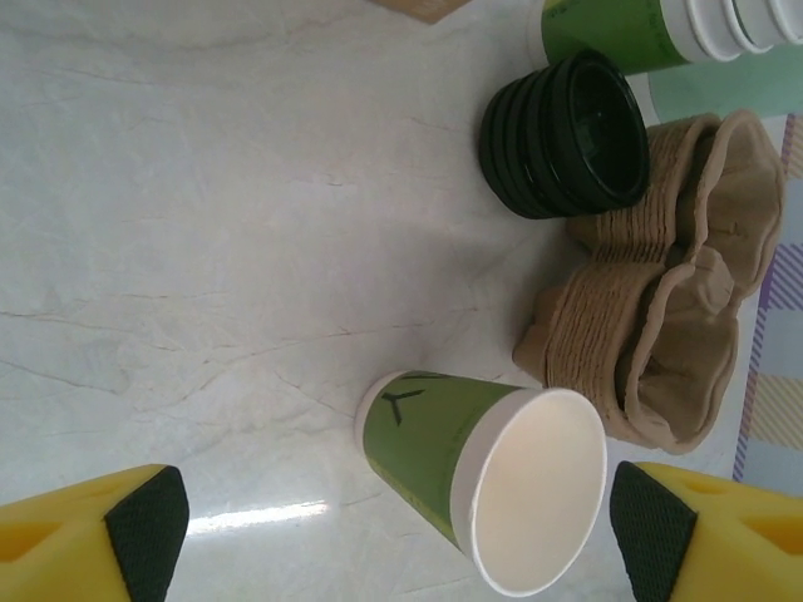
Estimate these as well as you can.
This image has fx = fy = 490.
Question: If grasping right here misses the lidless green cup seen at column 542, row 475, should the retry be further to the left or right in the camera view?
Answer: right

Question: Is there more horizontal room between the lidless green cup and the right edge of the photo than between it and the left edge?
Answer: no

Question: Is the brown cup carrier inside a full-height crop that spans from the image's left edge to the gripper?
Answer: no

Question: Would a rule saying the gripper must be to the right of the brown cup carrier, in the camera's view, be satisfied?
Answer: no

